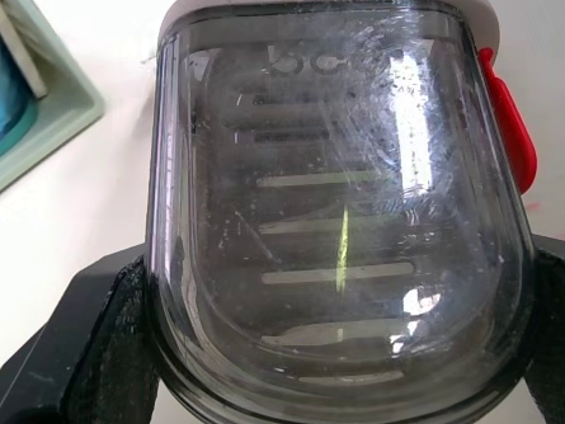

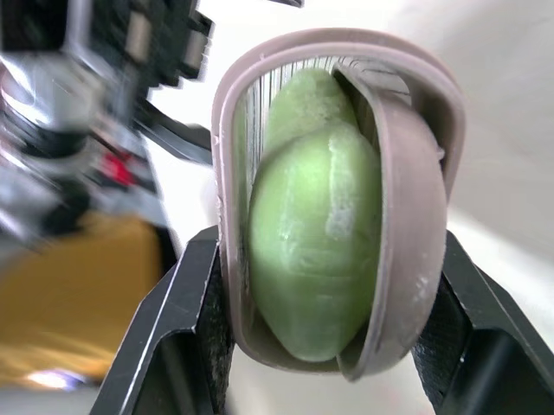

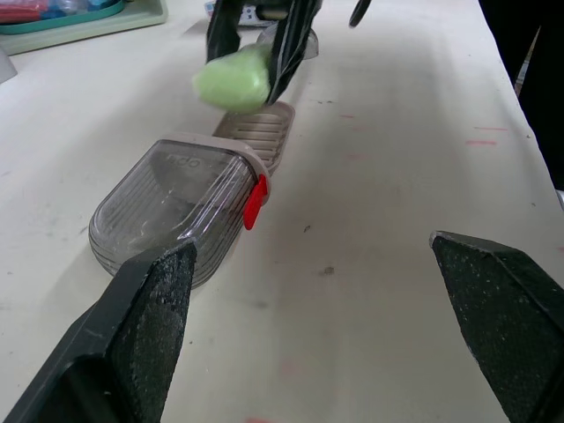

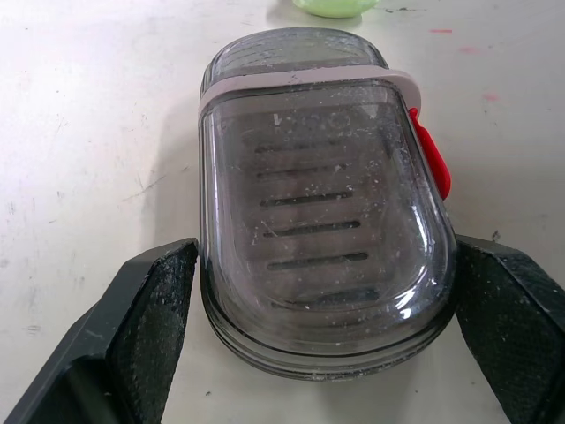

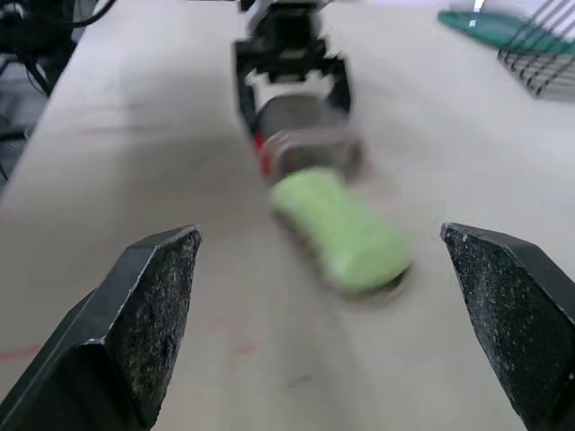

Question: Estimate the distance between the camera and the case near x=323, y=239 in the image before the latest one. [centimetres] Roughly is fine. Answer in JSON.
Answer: {"value_cm": 9}

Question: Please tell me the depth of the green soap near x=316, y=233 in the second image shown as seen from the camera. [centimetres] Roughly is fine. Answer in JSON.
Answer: {"value_cm": 6}

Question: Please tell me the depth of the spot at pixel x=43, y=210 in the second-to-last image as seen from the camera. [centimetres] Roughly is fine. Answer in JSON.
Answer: {"value_cm": 14}

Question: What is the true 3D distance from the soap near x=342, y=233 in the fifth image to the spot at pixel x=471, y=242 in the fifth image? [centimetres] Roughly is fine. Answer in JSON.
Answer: {"value_cm": 10}

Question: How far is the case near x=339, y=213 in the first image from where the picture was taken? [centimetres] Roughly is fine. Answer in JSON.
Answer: {"value_cm": 8}

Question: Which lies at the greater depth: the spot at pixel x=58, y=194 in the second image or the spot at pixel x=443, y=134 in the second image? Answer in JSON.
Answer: {"value": "spot at pixel x=58, y=194 in the second image"}

